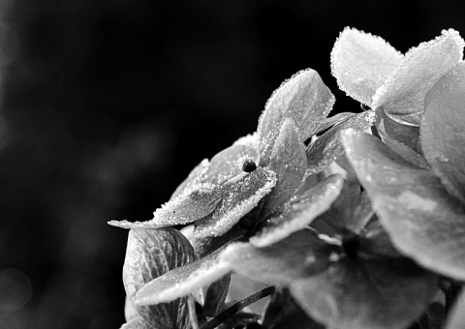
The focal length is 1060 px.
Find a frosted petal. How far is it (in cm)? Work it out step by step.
Pixel: (180, 208)
Opposite edges: (110, 224), (219, 194)
Apparent span = sqrt((219 - 110)**2 + (224 - 194)**2) = 113 px
Physical span ~ 1.7 cm
Depth = focal length * physical span / apparent span = 1060 * 1.7 / 113 = 15.9 cm
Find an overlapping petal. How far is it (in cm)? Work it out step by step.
Pixel: (362, 63)
Opposite edges: (359, 31), (365, 104)
Apparent span = sqrt((365 - 359)**2 + (104 - 31)**2) = 73 px
Physical span ~ 1.2 cm
Depth = focal length * physical span / apparent span = 1060 * 1.2 / 73 = 17.4 cm
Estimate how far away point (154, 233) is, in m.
0.169
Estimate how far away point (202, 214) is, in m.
0.160
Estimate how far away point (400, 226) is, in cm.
12.5
